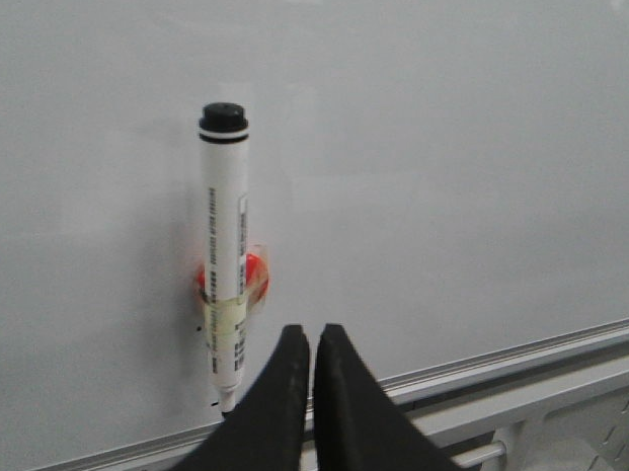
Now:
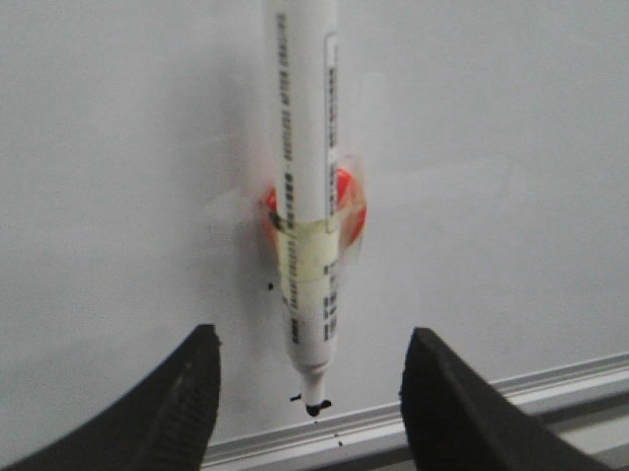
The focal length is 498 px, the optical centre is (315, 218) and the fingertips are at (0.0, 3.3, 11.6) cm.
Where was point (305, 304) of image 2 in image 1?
[222, 348]
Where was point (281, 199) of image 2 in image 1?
[207, 284]
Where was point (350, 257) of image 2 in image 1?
[256, 311]
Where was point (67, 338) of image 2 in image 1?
[50, 379]
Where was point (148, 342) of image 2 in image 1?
[108, 375]
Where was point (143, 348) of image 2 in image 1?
[104, 380]
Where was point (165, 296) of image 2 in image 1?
[122, 344]
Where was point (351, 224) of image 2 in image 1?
[257, 291]
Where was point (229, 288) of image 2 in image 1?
[168, 334]
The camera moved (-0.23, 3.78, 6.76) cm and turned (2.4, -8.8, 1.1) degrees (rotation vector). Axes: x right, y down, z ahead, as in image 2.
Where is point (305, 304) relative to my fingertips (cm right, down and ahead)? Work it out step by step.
Match in image 1: (222, 348)
Lens distortion: small
Corrected for the turn = (222, 348) rotated by (-2.4, 8.8, -1.1) degrees = (302, 369)
Parallax in y = 369 − 304 = 65 px
Pixels from centre = 369 − 218 = 151 px
Depth = (focal length × move down − pixels from centre × move ahead) / parallax = (498 × 3.78 − 151 × 6.76) / 65 = (1882.44 − 1020.76) / 65 = 861.68 / 65 = 13.3 cm
Right of the camera = (x − centre x) × depth / focal length = (305 − 315) × 13.3 / 498 = -0.3 cm
Down from the camera = (y − centre y) × depth / focal length = (304 − 218) × 13.3 / 498 = 2.3 cm
Offset = (right, down, depth) − fingertips = (-0.3, 2.3, 13.3) − (0.0, 3.3, 11.6) = (-0.3, -1.0, 1.7) cm
Between the fingers? no
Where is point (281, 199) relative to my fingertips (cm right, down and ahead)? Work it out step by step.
Match in image 1: (207, 284)
Lens distortion: small
Corrected for the turn = (207, 284) rotated by (-2.4, 8.8, -1.1) degrees = (286, 305)
Parallax in y = 305 − 199 = 106 px
Pixels from centre = 305 − 218 = 87 px
Depth = (focal length × move down − pixels from centre × move ahead) / parallax = (498 × 3.78 − 87 × 6.76) / 106 = (1882.44 − 588.12) / 106 = 1294.32 / 106 = 12.2 cm
Right of the camera = (x − centre x) × depth / focal length = (281 − 315) × 12.2 / 498 = -0.8 cm
Down from the camera = (y − centre y) × depth / focal length = (199 − 218) × 12.2 / 498 = -0.5 cm
Offset = (right, down, depth) − fingertips = (-0.8, -0.5, 12.2) − (0.0, 3.3, 11.6) = (-0.8, -3.8, 0.6) cm
Between the fingers? no
